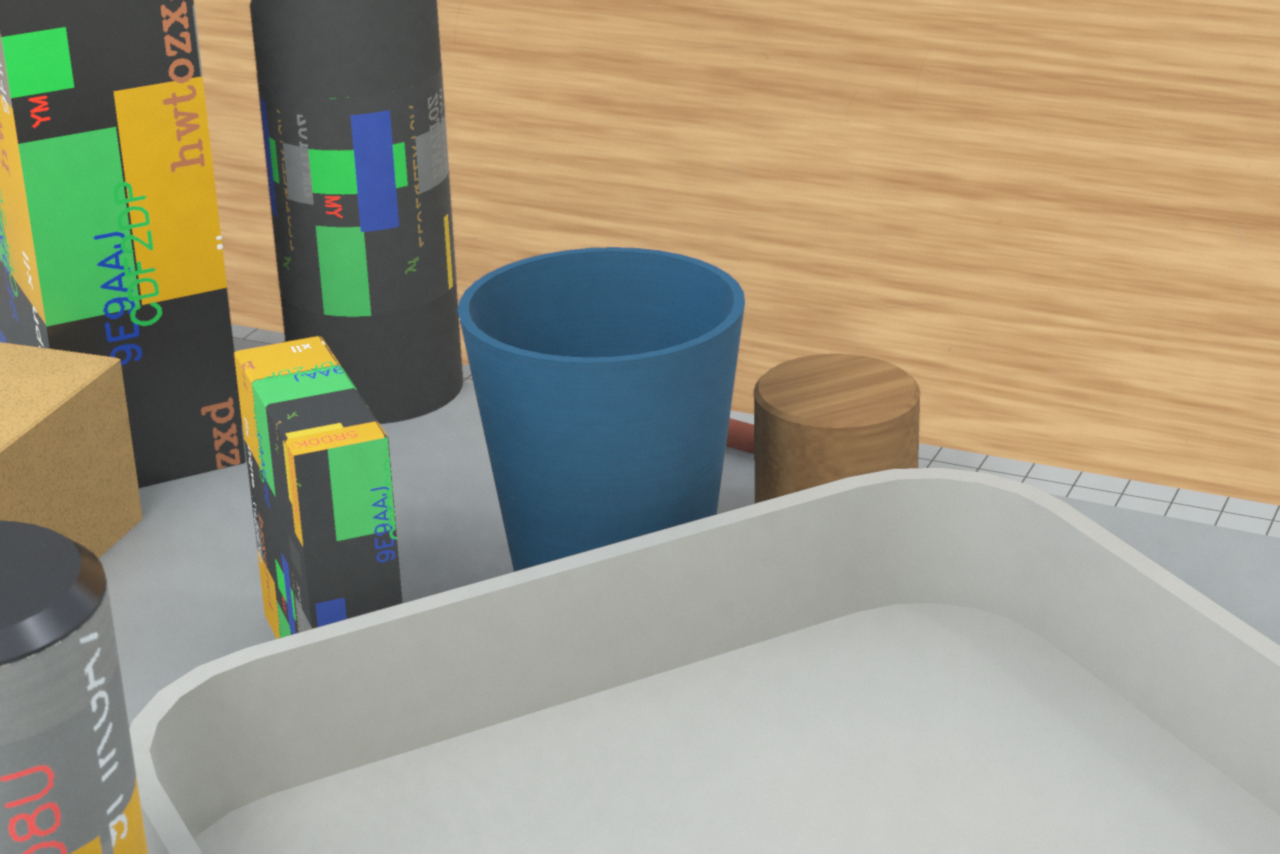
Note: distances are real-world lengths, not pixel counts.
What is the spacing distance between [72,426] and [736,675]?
210 mm

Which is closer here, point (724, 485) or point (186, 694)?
point (186, 694)

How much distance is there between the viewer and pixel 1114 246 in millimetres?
1094

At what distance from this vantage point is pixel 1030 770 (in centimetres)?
59.6

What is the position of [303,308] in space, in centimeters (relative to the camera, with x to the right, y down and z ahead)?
(-11.2, -3.9, 77.9)

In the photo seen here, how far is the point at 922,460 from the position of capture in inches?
29.83

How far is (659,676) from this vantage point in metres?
0.641

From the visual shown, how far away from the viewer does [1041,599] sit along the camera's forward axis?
64.9 cm

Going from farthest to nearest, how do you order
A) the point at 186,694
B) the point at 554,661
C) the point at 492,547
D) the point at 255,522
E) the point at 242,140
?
the point at 242,140 > the point at 492,547 > the point at 255,522 > the point at 554,661 > the point at 186,694

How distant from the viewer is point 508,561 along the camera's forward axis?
0.706 m

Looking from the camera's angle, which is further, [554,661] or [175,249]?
[175,249]

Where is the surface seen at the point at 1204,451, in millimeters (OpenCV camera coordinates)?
(269, 12, 1118)

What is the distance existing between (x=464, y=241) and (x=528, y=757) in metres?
0.669

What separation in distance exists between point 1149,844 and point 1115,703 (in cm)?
6.2

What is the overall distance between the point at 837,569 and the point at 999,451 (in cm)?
52.2

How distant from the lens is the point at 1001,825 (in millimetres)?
576

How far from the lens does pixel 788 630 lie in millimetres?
658
